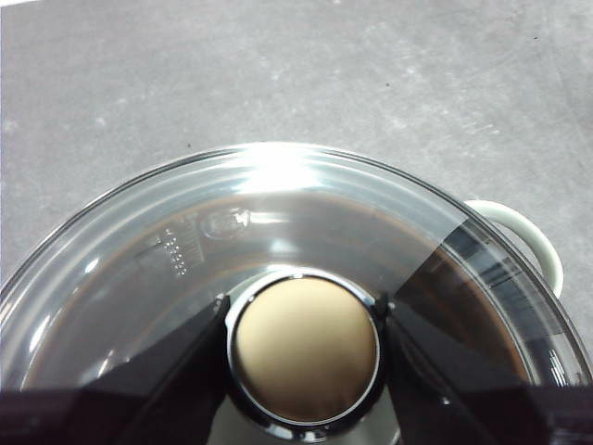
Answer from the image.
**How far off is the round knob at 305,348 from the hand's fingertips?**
about 25 millimeters

